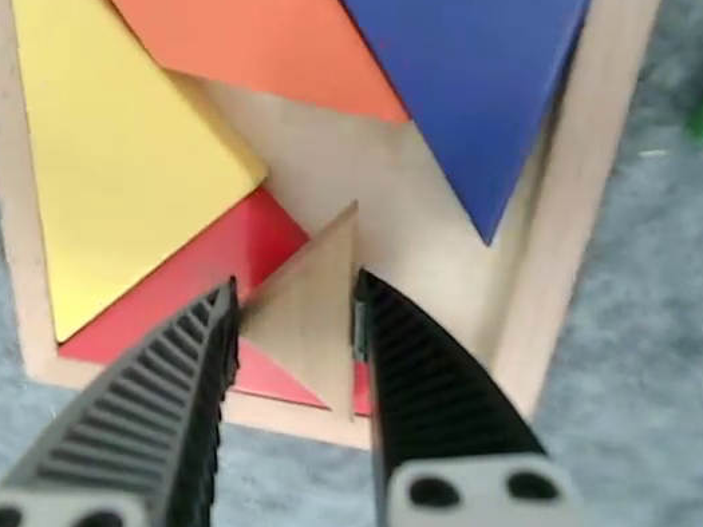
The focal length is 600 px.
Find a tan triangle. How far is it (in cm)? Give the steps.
Pixel: (308, 319)
Opposite edges: (242, 309), (351, 312)
Apparent size = √((351 - 242)² + (312 - 309)²) = 109 px
Physical size ≈ 2.3 cm
Distance from the camera = focal length · physical size / apparent size = 600 · 2.3 / 109 = 12.7 cm
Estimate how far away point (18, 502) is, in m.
0.07
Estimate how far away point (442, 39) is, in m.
0.11
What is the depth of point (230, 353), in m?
0.11
